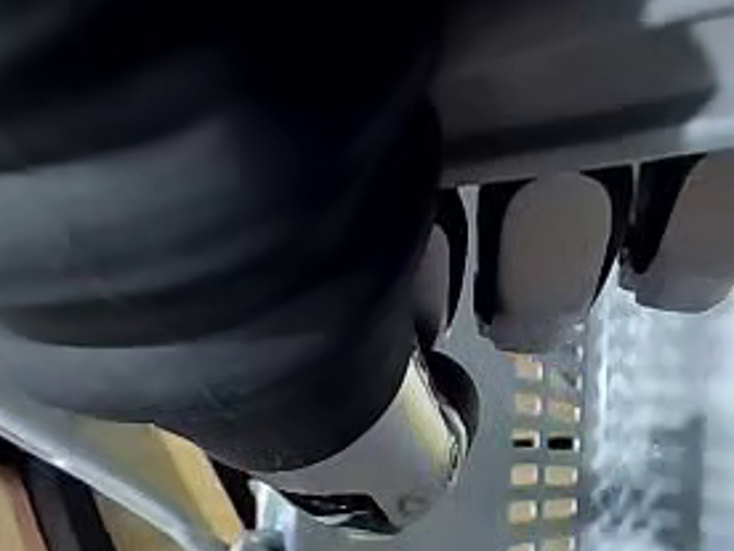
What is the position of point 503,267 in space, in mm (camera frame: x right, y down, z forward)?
(16, -1, 97)

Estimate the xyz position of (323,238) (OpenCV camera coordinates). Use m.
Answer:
(-0.003, -0.003, 0.063)

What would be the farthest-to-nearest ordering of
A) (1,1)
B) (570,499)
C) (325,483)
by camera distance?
(570,499), (325,483), (1,1)

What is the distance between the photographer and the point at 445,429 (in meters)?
0.105

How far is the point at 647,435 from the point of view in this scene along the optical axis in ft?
1.013

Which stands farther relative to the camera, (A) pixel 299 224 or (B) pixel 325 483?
(B) pixel 325 483

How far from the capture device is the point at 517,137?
0.078 m

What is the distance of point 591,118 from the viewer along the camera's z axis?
0.076m

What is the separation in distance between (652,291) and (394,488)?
42 mm

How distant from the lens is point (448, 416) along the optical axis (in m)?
0.106

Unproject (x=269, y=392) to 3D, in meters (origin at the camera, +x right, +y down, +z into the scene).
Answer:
(-0.009, 0.011, 0.073)

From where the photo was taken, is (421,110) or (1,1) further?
(421,110)

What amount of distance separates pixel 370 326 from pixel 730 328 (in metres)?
0.252

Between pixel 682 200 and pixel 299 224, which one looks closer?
pixel 299 224

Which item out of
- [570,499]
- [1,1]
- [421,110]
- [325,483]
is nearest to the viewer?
[1,1]

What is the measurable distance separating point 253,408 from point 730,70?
4.9 cm

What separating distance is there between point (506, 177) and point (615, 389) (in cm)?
25.6

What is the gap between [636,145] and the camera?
0.077 m

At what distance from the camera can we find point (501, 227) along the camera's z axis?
93 millimetres

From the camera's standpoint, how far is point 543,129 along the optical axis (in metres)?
0.077

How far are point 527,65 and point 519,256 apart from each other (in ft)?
0.099

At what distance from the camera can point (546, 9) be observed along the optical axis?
0.066 meters

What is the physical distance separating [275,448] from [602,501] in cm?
26.1
